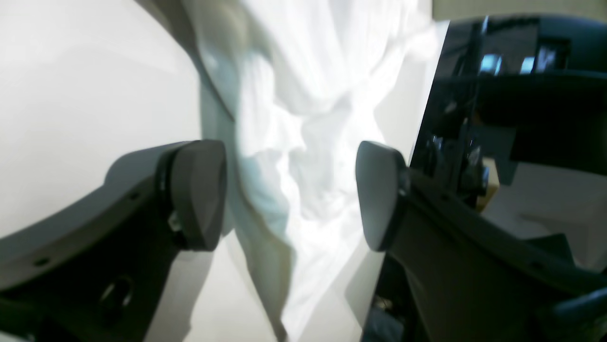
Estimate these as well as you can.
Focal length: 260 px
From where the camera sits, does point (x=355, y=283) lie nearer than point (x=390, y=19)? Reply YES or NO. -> NO
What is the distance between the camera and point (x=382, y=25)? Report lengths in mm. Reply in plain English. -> Roughly 208 millimeters.
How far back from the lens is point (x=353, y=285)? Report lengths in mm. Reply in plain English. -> Around 305 millimeters.
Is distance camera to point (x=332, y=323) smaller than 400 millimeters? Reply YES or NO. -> YES
